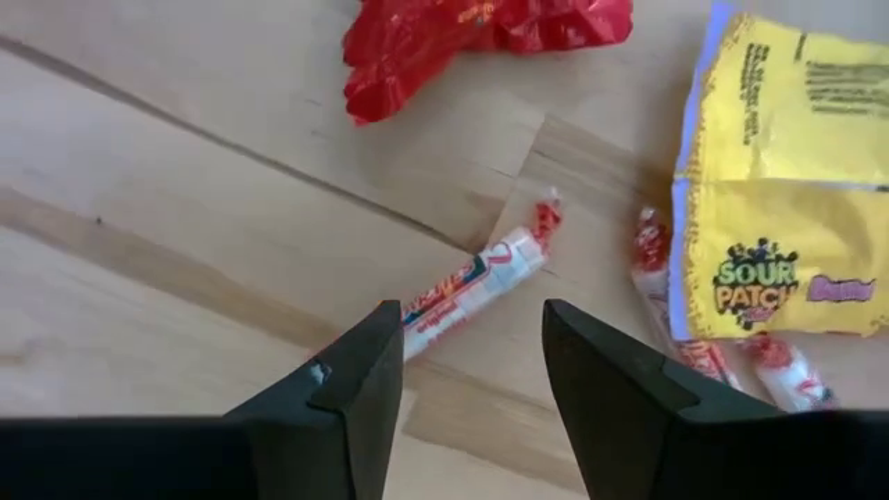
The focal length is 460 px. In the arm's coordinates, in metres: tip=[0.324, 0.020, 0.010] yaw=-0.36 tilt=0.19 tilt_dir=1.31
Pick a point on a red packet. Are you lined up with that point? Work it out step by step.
Red packet: at (472, 34)
Going straight down, the gripper lands at: (481, 309)
Offset right in the image ~ -0.004 m
Offset up in the image ~ 0.067 m
Image right, in the arm's axes = (cos(yaw), sin(yaw)) = (cos(-0.36), sin(-0.36)) = (0.936, -0.352)
Image up, in the arm's axes = (-sin(yaw), cos(yaw)) = (0.352, 0.936)
Move = offset right * image right + offset up * image up = -0.004 * (0.936, -0.352) + 0.067 * (0.352, 0.936) = (0.020, 0.064) m
New position = tip + move = (0.324, 0.020) + (0.020, 0.064) = (0.344, 0.084) m
Length of the move = sqrt(0.020**2 + 0.064**2) = 0.067 m
Lined up (within 0.02 m)? 0.067 >= 0.02, so no
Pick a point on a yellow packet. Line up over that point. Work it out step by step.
Yellow packet: at (785, 181)
Going straight down, the gripper lands at: (481, 309)
Offset right in the image ~ 0.077 m
Offset up in the image ~ 0.034 m
Image right, in the arm's axes = (cos(yaw), sin(yaw)) = (cos(-0.36), sin(-0.36)) = (0.936, -0.352)
Image up, in the arm's axes = (-sin(yaw), cos(yaw)) = (0.352, 0.936)
Move = offset right * image right + offset up * image up = 0.077 * (0.936, -0.352) + 0.034 * (0.352, 0.936) = (0.084, 0.005) m
New position = tip + move = (0.324, 0.020) + (0.084, 0.005) = (0.408, 0.025) m
Length of the move = sqrt(0.084**2 + 0.005**2) = 0.084 m
Lined up to begin with (within 0.02 m)? 0.084 >= 0.02, so no
